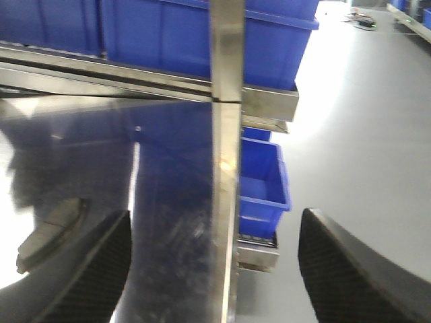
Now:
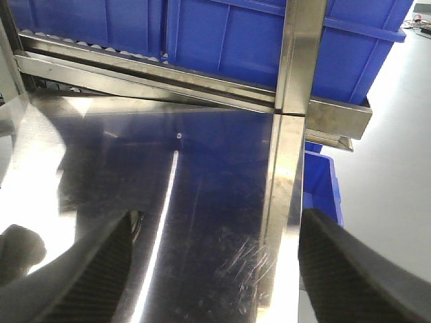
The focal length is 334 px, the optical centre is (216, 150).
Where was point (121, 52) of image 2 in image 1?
[59, 51]
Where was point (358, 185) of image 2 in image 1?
[306, 167]
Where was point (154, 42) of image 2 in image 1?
[92, 40]
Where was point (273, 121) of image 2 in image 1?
[212, 109]
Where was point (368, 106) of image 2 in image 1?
[296, 90]
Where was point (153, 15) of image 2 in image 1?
[88, 13]
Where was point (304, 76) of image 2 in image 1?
[234, 66]
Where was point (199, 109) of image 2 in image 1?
[141, 102]
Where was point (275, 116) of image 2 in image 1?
[213, 104]
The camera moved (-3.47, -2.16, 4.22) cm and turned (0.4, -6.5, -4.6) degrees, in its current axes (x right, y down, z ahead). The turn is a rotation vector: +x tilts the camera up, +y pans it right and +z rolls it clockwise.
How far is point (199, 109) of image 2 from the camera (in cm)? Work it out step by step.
Same point in image 1: (141, 102)
Lens distortion: small
Without the rotation = (141, 102) rotated by (-0.4, 6.5, 4.6) degrees = (184, 101)
Shift in x = 184 - 199 = -15 px
Pixels from centre = 184 - 216 = -32 px
Depth = (focal length × move right - pixels from centre × move ahead) / shift = (334 × (-3.47) - (-32) × 4.22) / (-15) = (-1158.98 - (-135.04)) / (-15) = -1023.94 / (-15) = 68.3 cm
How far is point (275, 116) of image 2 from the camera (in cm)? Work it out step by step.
Same point in image 1: (213, 104)
Lens distortion: small
Without the rotation = (213, 104) rotated by (-0.4, 6.5, 4.6) degrees = (255, 108)
Shift in x = 255 - 275 = -20 px
Pixels from centre = 255 - 216 = 39 px
Depth = (focal length × move right - pixels from centre × move ahead) / shift = (334 × (-3.47) - 39 × 4.22) / (-20) = (-1158.98 - 164.58) / (-20) = -1323.56 / (-20) = 66.2 cm
